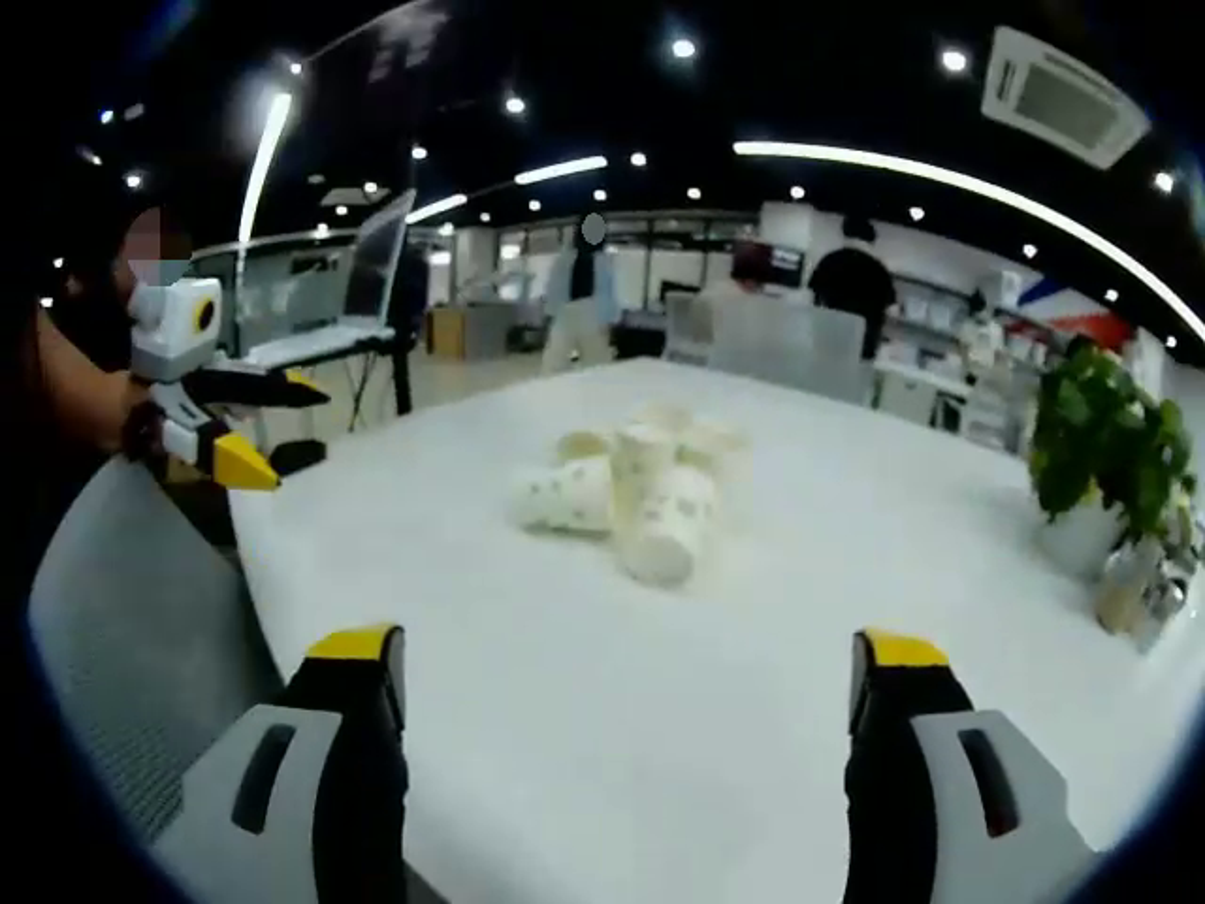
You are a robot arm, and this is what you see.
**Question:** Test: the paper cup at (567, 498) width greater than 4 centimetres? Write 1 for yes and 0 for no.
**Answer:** 1

